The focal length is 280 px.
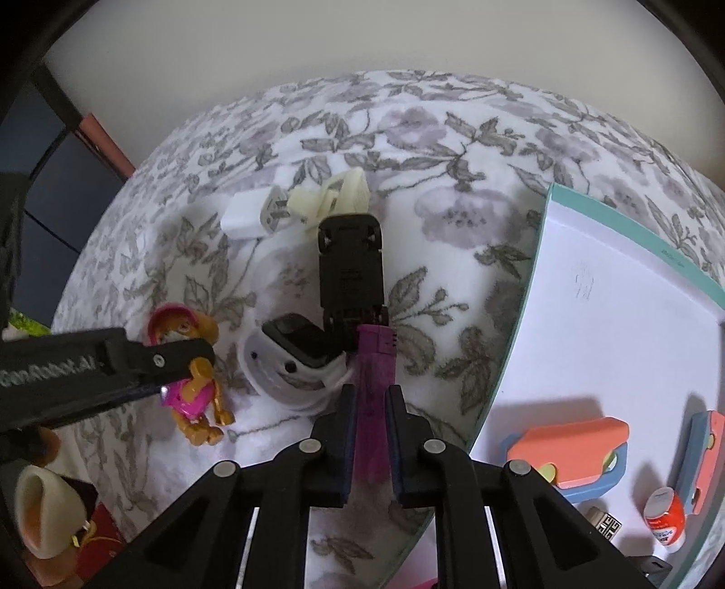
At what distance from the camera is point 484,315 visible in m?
0.144

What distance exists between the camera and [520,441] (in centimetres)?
9.7

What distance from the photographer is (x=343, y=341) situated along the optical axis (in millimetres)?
139

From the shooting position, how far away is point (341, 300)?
140 mm

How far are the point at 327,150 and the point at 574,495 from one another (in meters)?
0.311

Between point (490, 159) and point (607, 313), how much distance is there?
0.483 ft

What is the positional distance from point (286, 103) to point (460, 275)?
381mm

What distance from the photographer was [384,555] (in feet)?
0.355

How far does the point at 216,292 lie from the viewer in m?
0.196

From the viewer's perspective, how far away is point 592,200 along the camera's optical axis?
0.393 ft

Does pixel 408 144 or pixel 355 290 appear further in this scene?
pixel 408 144

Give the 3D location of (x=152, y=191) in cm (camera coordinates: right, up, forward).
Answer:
(-36.8, 21.9, 33.4)

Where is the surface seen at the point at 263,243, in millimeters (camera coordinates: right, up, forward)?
(-82, 59, 202)

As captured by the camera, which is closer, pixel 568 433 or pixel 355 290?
pixel 568 433

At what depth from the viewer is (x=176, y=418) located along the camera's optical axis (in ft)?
0.380

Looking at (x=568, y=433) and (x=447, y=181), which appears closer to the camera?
(x=568, y=433)

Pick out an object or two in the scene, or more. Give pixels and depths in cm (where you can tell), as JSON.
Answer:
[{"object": "small orange bottle", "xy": [664, 517]}, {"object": "white watch", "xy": [293, 362], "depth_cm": 12.2}, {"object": "black toy car", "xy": [351, 267], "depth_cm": 14.0}, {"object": "purple lighter", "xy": [375, 363], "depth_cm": 11.9}]

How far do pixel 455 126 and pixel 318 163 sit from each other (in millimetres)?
131
